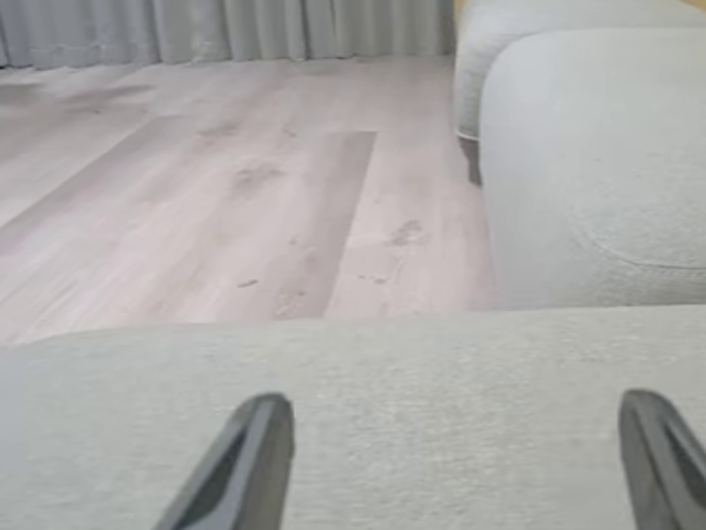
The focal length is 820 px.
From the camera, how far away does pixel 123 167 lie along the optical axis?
7.102ft

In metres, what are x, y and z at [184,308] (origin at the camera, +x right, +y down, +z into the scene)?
(-0.263, 0.072, 1.336)

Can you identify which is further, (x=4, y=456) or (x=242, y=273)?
(x=242, y=273)

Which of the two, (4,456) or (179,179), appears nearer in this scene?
(4,456)

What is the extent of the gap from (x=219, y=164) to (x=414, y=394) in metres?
1.875

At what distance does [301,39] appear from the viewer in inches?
143.71

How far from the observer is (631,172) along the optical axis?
680 millimetres

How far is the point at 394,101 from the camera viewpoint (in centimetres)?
272.1

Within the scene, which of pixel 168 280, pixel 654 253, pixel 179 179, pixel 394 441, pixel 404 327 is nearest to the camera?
pixel 394 441

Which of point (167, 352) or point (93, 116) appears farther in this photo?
point (93, 116)

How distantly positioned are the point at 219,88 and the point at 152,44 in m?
0.783

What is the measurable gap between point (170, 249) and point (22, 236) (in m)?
0.335

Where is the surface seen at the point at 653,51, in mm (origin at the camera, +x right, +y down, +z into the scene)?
(435, -311, 1188)

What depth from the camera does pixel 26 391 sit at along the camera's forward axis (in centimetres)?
38.4

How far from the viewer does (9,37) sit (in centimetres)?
371.6

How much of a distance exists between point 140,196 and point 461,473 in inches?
67.99

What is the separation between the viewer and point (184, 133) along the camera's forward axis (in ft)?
8.036

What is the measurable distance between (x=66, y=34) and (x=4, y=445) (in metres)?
3.661

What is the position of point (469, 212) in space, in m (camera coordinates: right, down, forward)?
(0.238, -0.105, 1.675)

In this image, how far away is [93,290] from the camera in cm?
142.5

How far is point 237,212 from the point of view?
176.0 centimetres

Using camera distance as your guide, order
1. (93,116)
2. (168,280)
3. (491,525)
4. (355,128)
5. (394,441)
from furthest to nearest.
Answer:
(93,116), (355,128), (168,280), (394,441), (491,525)

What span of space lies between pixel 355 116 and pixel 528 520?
2.372m
